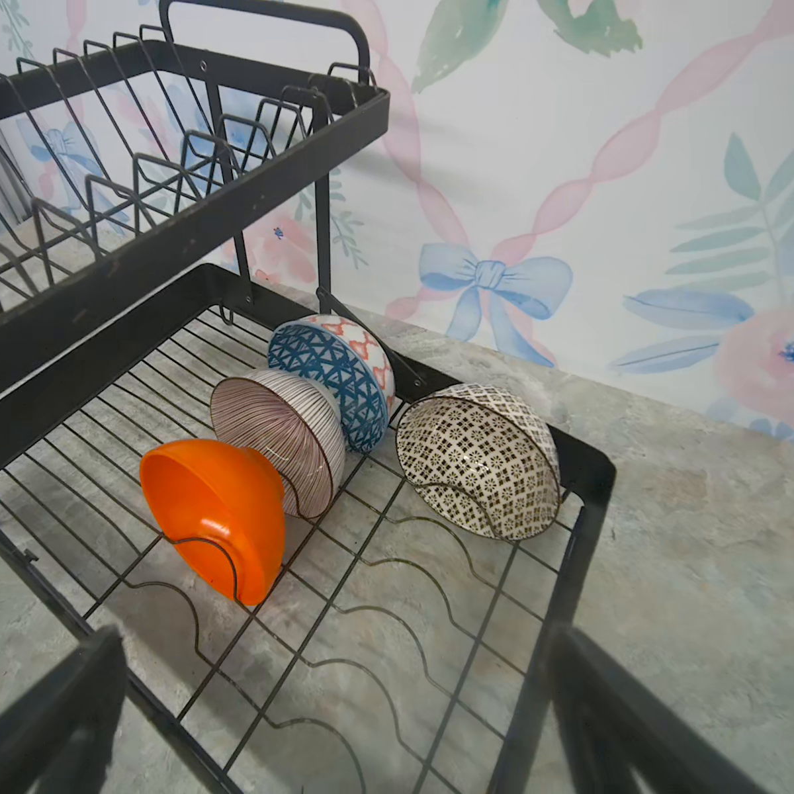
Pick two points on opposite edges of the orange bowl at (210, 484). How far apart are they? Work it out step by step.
True size ≈ 9.6 cm
Edges: (171, 442), (277, 574)
Apparent size = sqrt((277 - 171)^2 + (574 - 442)^2) = 169 px
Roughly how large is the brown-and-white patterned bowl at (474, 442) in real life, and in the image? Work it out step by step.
True size ≈ 11.3 cm
Edges: (423, 399), (549, 525)
Apparent size = sqrt((549 - 423)^2 + (525 - 399)^2) = 178 px
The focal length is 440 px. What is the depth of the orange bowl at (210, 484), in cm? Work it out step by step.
Distance from the camera = focal length * true size / apparent size = 440 * 9.6 / 169 = 25.0 cm
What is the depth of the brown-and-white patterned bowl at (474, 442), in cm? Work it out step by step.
Distance from the camera = focal length * true size / apparent size = 440 * 11.3 / 178 = 27.9 cm
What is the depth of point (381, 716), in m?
0.275
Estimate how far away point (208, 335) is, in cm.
49.1
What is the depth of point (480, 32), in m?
0.323
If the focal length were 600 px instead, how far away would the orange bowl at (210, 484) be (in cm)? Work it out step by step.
Distance from the camera = focal length * true size / apparent size = 600 * 9.6 / 169 = 34.1 cm
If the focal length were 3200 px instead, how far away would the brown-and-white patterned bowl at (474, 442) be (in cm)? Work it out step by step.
Distance from the camera = focal length * true size / apparent size = 3200 * 11.3 / 178 = 203.1 cm
